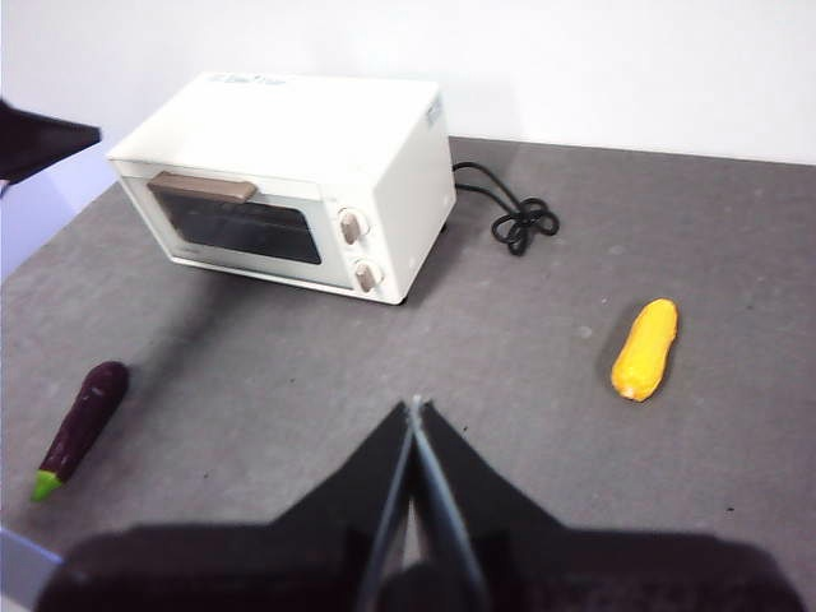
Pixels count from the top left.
Q1. Assuming the lens faces north, is the purple eggplant at (x=83, y=416) west or east of the oven at (x=287, y=179)?
A1. west

Q2. To back away from the purple eggplant at (x=83, y=416), should the gripper move toward the right or left side of the image?
A2. right

Q3. Which of the oven at (x=287, y=179) or the purple eggplant at (x=83, y=416) would throw a shadow covering less area if both stood equally far from a single light?
A3. the purple eggplant

Q4. For a close-range photo scan at the same distance, which of the oven at (x=287, y=179) or the purple eggplant at (x=83, y=416) would take more shots to cover completely?
A4. the oven

Q5. Suppose you tipped the photo onto its side so its top edge faced right. Which of the purple eggplant at (x=83, y=416) or the oven at (x=287, y=179) would sit nearer the left edge?
A5. the purple eggplant

